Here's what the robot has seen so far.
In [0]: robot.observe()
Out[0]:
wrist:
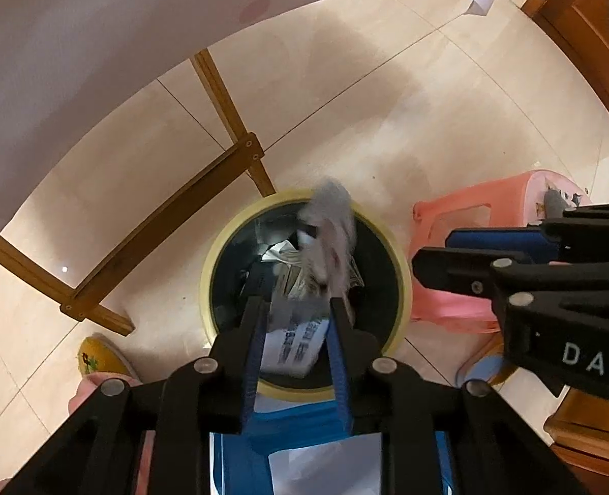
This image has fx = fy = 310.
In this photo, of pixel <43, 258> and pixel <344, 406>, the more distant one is pixel <43, 258>.
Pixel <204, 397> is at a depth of 2.7 inches.
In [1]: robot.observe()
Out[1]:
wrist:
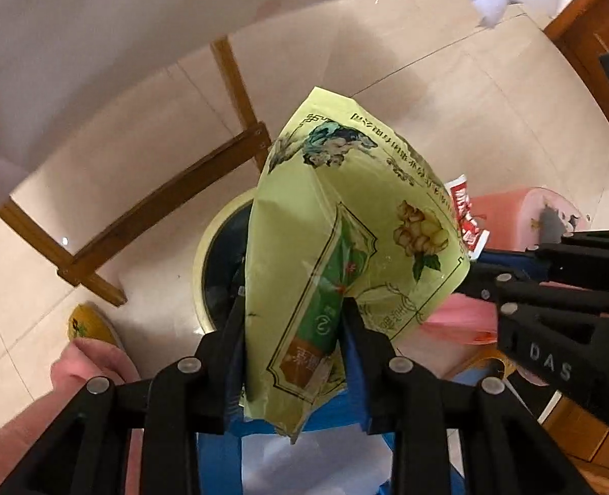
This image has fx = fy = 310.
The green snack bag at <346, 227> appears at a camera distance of 4.0 inches.
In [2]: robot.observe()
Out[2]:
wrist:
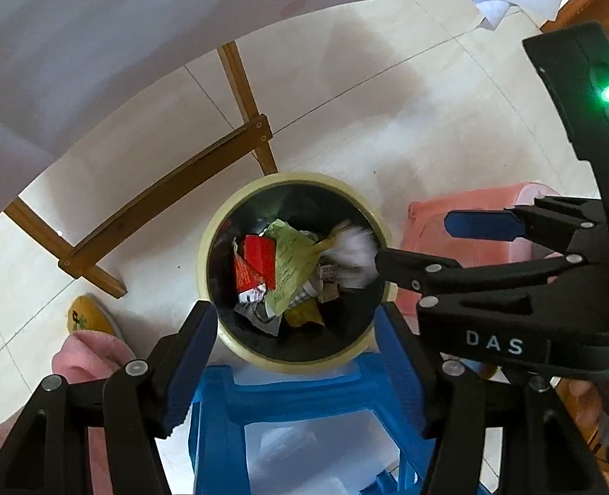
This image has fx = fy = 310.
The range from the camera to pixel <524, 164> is 32.8 inches.
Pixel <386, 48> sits 32.0 inches from the camera.
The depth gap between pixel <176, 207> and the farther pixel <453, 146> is 4.9 inches.
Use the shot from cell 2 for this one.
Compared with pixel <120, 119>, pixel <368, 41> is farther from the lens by 5.2 inches.
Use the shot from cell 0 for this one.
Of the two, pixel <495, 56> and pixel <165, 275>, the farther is pixel <495, 56>.
